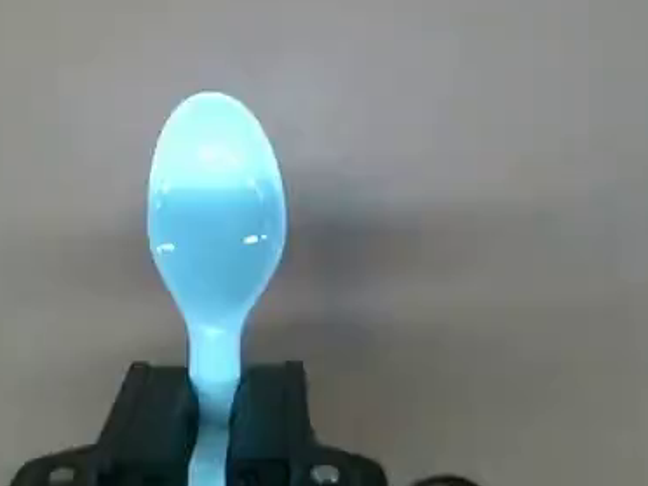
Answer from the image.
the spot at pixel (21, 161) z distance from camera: 0.29 m
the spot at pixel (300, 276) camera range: 0.31 m
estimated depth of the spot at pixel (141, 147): 0.29 m
